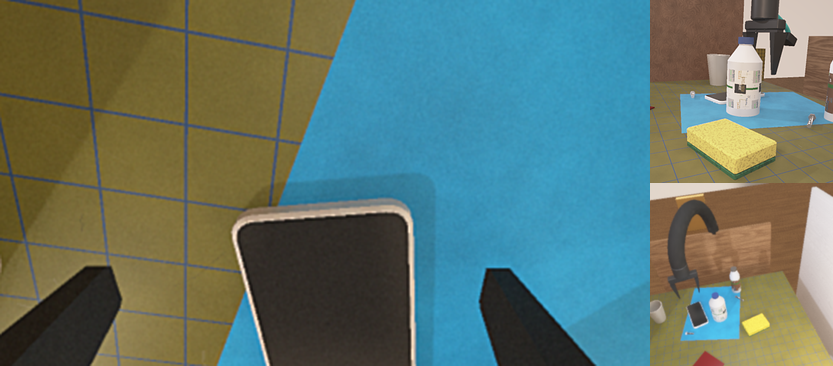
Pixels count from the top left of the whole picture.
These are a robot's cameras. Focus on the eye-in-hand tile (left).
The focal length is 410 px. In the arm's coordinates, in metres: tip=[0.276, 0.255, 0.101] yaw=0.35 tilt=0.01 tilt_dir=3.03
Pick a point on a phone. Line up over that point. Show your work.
Phone: at (333, 313)
Going straight down, the gripper lands at: (316, 172)
Gap right in the picture ≈ 0.008 m
Gap up in the picture ≈ -0.066 m
Picture right, in the arm's axes = (cos(yaw), sin(yaw)) = (cos(0.35), sin(0.35)) = (0.939, 0.343)
Picture up, in the arm's axes = (-sin(yaw), cos(yaw)) = (-0.343, 0.939)
Move = gap right · picture right + gap up · picture up = 0.008 · (0.939, 0.343) + (-0.066) · (-0.343, 0.939) = (0.030, -0.059) m
Goal = tip + move = (0.276, 0.255) + (0.030, -0.059) = (0.306, 0.196) m
Length of the move = √(0.030² + (-0.059)²) = 0.066 m
Lined up before the move (within 0.02 m)? 0.066 ≥ 0.02, so no
